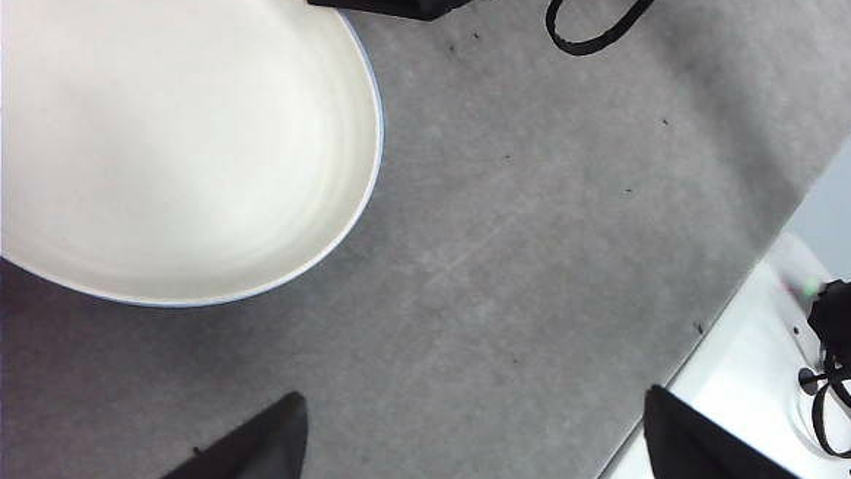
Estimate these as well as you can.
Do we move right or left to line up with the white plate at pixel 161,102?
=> Left.
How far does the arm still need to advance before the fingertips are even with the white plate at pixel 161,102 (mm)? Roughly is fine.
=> About 196 mm.
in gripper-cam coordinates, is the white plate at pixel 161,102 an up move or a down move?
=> Up.
